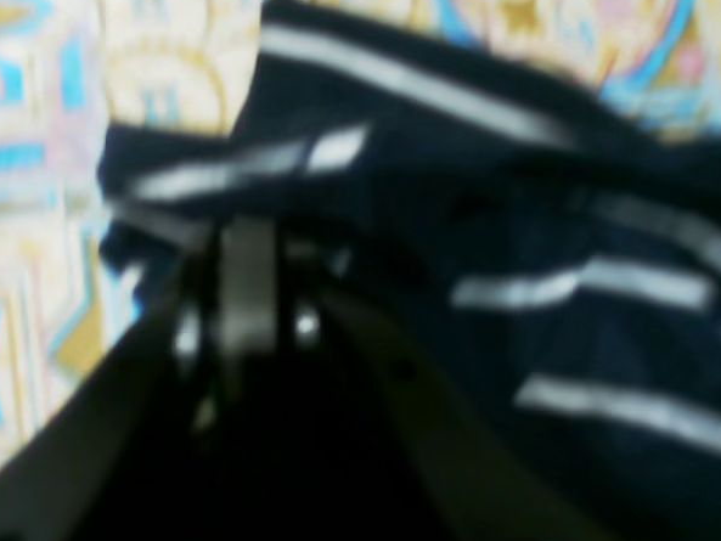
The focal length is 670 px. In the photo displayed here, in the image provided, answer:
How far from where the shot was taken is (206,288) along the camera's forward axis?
9.6 centimetres

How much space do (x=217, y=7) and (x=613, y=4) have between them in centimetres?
12.0

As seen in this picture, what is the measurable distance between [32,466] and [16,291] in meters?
0.099

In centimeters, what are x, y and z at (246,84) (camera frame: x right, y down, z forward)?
(-3.1, -4.9, 17.5)

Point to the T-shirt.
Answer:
[640, 353]

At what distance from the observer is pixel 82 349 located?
151 mm

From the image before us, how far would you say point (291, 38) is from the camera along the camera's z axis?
0.181 metres

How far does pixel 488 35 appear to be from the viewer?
20.2cm

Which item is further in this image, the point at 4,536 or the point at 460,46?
the point at 460,46

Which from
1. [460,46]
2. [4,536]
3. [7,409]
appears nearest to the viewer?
[4,536]

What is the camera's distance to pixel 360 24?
0.188 m

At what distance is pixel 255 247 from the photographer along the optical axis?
0.340ft

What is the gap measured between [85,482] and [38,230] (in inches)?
4.31

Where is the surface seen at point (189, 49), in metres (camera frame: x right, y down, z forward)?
(-0.046, -0.058, 0.174)

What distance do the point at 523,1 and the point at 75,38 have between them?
0.128 metres

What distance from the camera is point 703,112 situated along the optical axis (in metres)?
0.219

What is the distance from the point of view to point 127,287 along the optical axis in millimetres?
157

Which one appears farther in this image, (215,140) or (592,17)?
(592,17)
